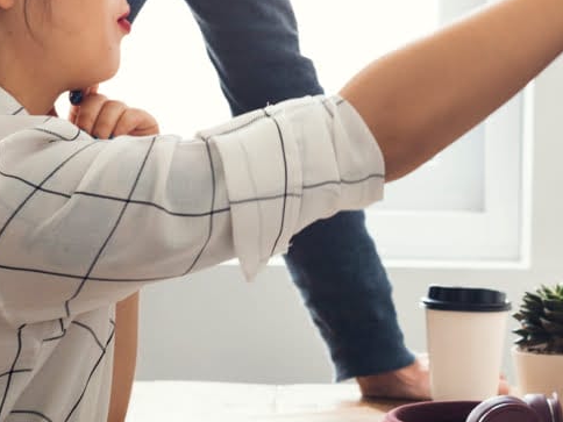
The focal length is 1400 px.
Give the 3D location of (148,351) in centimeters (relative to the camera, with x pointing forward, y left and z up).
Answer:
(230, 21, -23)

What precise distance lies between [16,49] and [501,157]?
4.51 feet

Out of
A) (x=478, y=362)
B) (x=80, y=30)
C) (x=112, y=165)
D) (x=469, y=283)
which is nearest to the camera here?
(x=112, y=165)

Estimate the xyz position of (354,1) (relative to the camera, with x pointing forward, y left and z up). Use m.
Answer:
(2.50, -0.13, 0.38)

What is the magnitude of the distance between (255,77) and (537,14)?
0.89 m

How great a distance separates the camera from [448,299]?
1.54 m

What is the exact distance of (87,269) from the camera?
38.2 inches

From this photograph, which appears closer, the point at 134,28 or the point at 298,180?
the point at 298,180

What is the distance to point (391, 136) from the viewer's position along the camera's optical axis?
101 cm

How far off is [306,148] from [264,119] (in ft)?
0.13

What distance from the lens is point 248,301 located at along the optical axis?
7.48ft

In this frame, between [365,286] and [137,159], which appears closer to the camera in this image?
[137,159]

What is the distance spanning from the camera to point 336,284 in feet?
5.75

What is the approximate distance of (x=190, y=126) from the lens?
253 centimetres

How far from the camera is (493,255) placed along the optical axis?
2.39 m

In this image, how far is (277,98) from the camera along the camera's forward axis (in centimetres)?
187

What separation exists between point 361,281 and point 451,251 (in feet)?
2.28

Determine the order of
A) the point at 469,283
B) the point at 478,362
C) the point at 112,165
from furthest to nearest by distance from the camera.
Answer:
the point at 469,283
the point at 478,362
the point at 112,165

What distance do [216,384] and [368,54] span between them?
0.91 meters

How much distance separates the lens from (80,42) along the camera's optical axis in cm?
117

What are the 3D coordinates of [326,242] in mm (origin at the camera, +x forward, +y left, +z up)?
(1762, -57, -39)

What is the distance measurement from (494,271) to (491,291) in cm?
71

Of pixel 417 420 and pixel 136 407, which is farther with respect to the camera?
pixel 136 407
